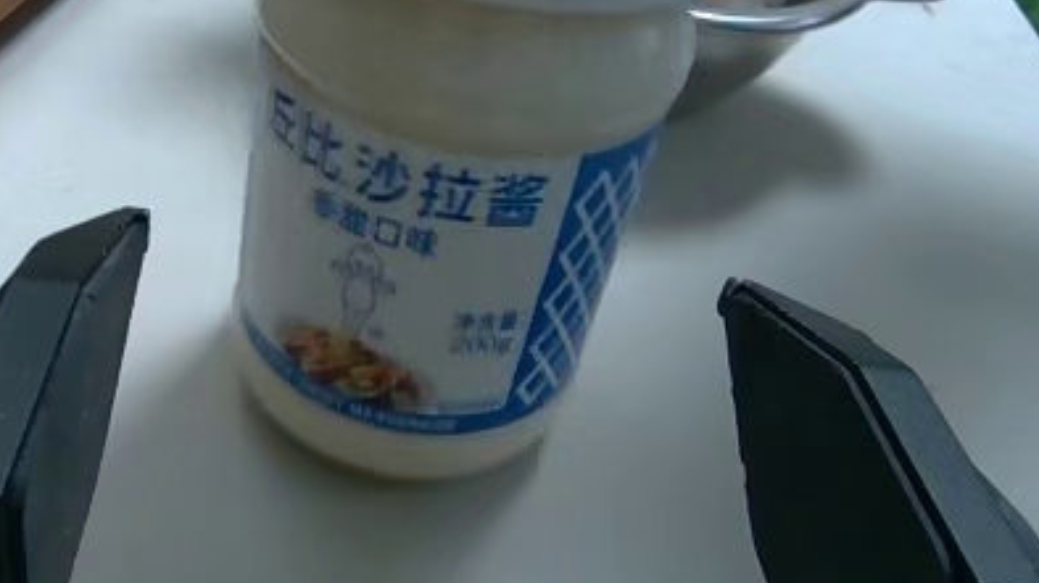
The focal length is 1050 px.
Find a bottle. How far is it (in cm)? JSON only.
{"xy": [460, 88], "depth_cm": 13.9}
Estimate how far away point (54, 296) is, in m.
0.085
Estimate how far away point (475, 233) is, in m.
0.153
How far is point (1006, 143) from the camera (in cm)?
30.9
